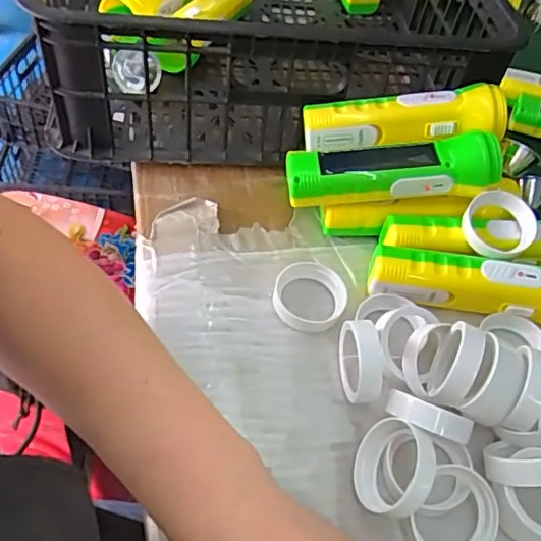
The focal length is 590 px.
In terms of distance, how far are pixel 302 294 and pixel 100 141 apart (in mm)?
212

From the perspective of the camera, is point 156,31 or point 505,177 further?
point 505,177

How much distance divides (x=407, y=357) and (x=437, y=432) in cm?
6.2

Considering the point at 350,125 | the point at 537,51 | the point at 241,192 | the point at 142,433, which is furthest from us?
the point at 537,51

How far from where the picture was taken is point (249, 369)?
1.290 feet

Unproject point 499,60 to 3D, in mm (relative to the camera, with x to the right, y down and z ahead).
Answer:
(169, -154, 421)

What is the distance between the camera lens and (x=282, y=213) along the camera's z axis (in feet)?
1.601

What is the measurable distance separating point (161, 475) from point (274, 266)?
0.204 meters

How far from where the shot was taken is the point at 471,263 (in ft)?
1.342

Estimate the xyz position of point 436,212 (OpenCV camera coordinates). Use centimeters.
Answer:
(12.9, -4.5, 45.0)

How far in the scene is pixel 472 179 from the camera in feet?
1.381

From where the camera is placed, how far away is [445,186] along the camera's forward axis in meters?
0.427

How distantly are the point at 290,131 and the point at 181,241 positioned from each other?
0.562ft

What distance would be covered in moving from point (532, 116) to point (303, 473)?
1.316 feet

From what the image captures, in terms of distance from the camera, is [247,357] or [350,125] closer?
[247,357]

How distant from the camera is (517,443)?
35.5cm

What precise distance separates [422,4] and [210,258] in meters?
0.381

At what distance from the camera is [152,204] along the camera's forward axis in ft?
1.592

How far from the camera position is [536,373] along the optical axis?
0.353 m

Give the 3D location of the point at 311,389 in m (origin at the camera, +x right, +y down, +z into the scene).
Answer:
(0.027, 0.079, 0.393)

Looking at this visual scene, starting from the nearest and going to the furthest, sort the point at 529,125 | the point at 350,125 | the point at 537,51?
the point at 350,125, the point at 529,125, the point at 537,51

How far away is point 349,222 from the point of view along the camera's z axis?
46.1cm

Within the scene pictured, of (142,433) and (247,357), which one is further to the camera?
(247,357)
